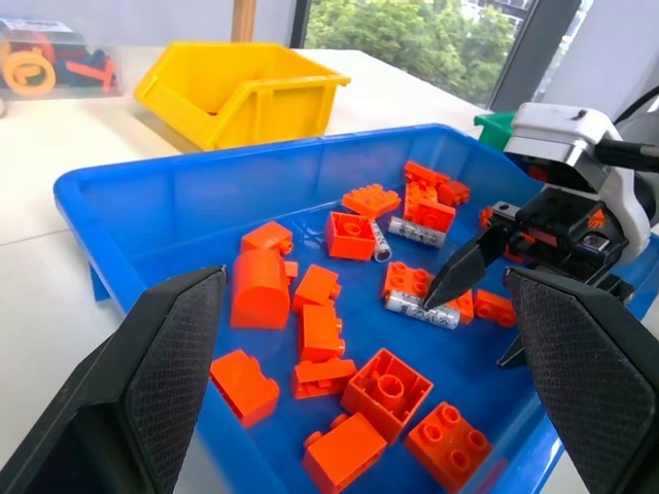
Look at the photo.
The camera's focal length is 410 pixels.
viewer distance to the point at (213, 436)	0.121 meters
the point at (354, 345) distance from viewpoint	0.233 meters
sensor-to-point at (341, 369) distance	0.202 meters
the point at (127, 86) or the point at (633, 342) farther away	The point at (127, 86)
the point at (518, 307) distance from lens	0.102 meters
